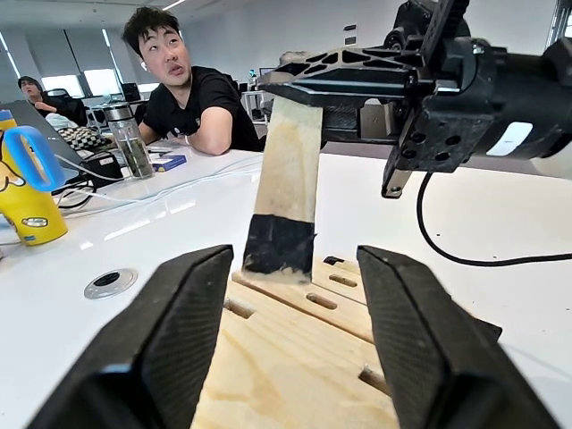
Which one is closer to the lens, the surface at (106, 292) or the surface at (257, 359), in this image?
=> surface at (257, 359)
Could you estimate how far the surface at (316, 374) is from the camera? Answer in centimeters. Number only.
=> 18.3
Does the camera see the surface at (332, 273) at a greater distance than the surface at (159, 228)? (yes/no)
=> no
What distance separates the surface at (223, 369) from the camera? Answer in centimeters. Number only.
=> 19.3
Judging from the image, how far is the surface at (106, 292) from the surface at (316, 374)? Answer in centimeters. Number only.
=> 26.6
Now find how far the surface at (332, 273) is from the surface at (223, 369). Answer in centimeters. Number only.
=> 14.1
